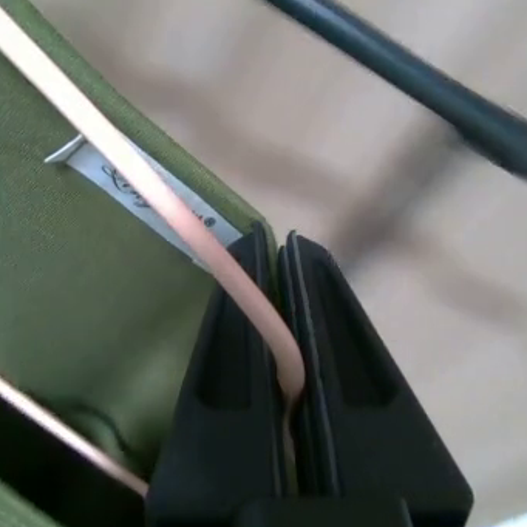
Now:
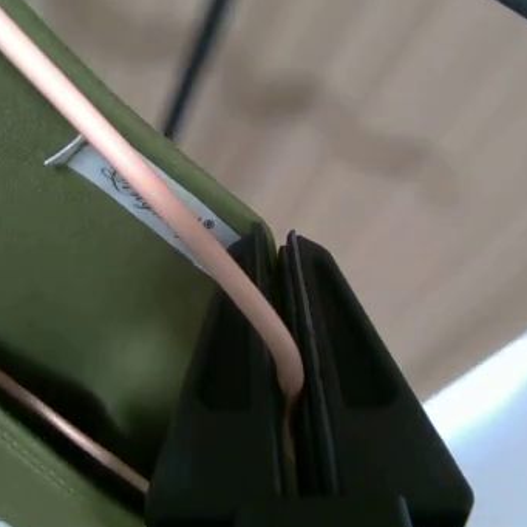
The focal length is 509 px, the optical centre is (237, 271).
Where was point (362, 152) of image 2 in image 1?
[452, 291]
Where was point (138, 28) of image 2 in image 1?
[257, 160]
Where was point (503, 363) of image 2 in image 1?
out of view
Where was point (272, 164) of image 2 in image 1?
[359, 288]
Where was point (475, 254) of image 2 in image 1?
out of view
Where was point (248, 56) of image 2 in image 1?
[356, 196]
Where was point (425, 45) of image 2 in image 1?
out of view
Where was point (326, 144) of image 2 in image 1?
[417, 279]
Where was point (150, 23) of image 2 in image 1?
[269, 158]
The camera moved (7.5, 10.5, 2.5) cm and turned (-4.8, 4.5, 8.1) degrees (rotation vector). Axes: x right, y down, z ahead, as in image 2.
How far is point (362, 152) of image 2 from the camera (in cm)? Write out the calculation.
Match in image 1: (452, 291)
Lens distortion: small
With the camera's turn undone = (452, 291) rotated by (4.8, -4.5, -8.1) degrees = (405, 222)
Disparity in y = 222 - 152 = 70 px
Pixels from centre = 222 - 271 = -49 px
Depth = (focal length * move down - pixels from centre * move ahead) / disparity = (509 * 10.5 - (-49) * 2.5) / 70 = (5344.5 - (-122.5)) / 70 = 5467 / 70 = 78.1 cm
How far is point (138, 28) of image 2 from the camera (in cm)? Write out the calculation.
Match in image 1: (257, 160)
Lens distortion: small
With the camera's turn undone = (257, 160) rotated by (4.8, -4.5, -8.1) degrees = (198, 115)
Disparity in y = 115 - 28 = 87 px
Pixels from centre = 115 - 271 = -156 px
Depth = (focal length * move down - pixels from centre * move ahead) / disparity = (509 * 10.5 - (-156) * 2.5) / 87 = (5344.5 - (-390)) / 87 = 5734.5 / 87 = 65.9 cm
